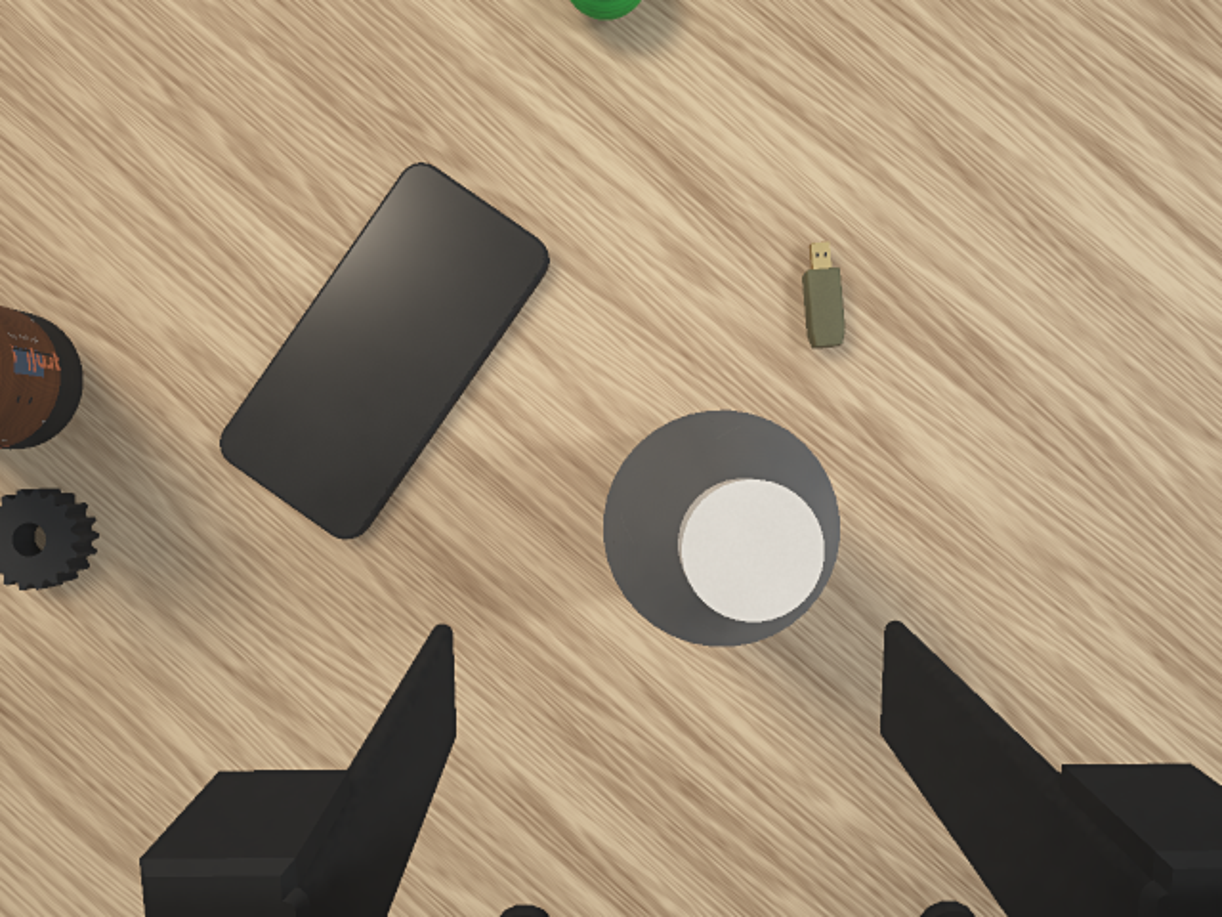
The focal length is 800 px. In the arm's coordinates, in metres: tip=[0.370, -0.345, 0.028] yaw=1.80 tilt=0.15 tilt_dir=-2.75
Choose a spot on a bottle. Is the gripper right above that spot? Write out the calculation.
Bottle: pixel (726, 533)
Going straight down, the gripper lands at: (654, 602)
Gap right in the image ≈ 0.014 m
Gap up in the image ≈ 0.022 m
Image right, in the arm's axes = (cos(yaw), sin(yaw)) = (cos(1.80), sin(1.80)) = (-0.227, 0.974)
Image up, in the arm's axes = (-sin(yaw), cos(yaw)) = (-0.974, -0.227)
Move = gap right · image right + gap up · image up = 0.014 · (-0.227, 0.974) + 0.022 · (-0.974, -0.227) = (-0.025, 0.009) m
Target = tip + move = (0.370, -0.345) + (-0.025, 0.009) = (0.345, -0.336) m
Length of the move = √((-0.025)² + 0.009²) = 0.027 m
Lined up (within 0.02 m)? 0.027 ≥ 0.02, so no
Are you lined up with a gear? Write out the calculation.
Gear: pixel (60, 537)
Going straight down, the gripper lands at: (654, 602)
Gap right in the image ≈ -0.257 m
Gap up in the image ≈ 0.007 m
Image right, in the arm's axes = (cos(yaw), sin(yaw)) = (cos(1.80), sin(1.80)) = (-0.227, 0.974)
Image up, in the arm's axes = (-sin(yaw), cos(yaw)) = (-0.974, -0.227)
Move = gap right · image right + gap up · image up = -0.257 · (-0.227, 0.974) + 0.007 · (-0.974, -0.227) = (0.052, -0.252) m
Target = tip + move = (0.370, -0.345) + (0.052, -0.252) = (0.422, -0.597) m
Length of the move = √(0.052² + (-0.252)²) = 0.257 m
Lined up (within 0.02 m)? 0.257 ≥ 0.02, so no
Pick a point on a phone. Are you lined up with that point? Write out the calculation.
Phone: pixel (384, 350)
Going straight down, the gripper lands at: (654, 602)
Gap right in the image ≈ -0.114 m
Gap up in the image ≈ 0.088 m
Image right, in the arm's axes = (cos(yaw), sin(yaw)) = (cos(1.80), sin(1.80)) = (-0.227, 0.974)
Image up, in the arm's axes = (-sin(yaw), cos(yaw)) = (-0.974, -0.227)
Move = gap right · image right + gap up · image up = -0.114 · (-0.227, 0.974) + 0.088 · (-0.974, -0.227) = (-0.060, -0.131) m
Target = tip + move = (0.370, -0.345) + (-0.060, -0.131) = (0.310, -0.476) m
Length of the move = √((-0.060)² + (-0.131)²) = 0.144 m
Lined up (within 0.02 m)? 0.144 ≥ 0.02, so no
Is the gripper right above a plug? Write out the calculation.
Plug: pixel (823, 298)
Going straight down, the gripper lands at: (654, 602)
Gap right in the image ≈ 0.080 m
Gap up in the image ≈ 0.108 m
Image right, in the arm's axes = (cos(yaw), sin(yaw)) = (cos(1.80), sin(1.80)) = (-0.227, 0.974)
Image up, in the arm's axes = (-sin(yaw), cos(yaw)) = (-0.974, -0.227)
Move = gap right · image right + gap up · image up = 0.080 · (-0.227, 0.974) + 0.108 · (-0.974, -0.227) = (-0.123, 0.053) m
Target = tip + move = (0.370, -0.345) + (-0.123, 0.053) = (0.247, -0.292) m
Length of the move = √((-0.123)² + 0.053²) = 0.134 m
Lined up (within 0.02 m)? 0.134 ≥ 0.02, so no
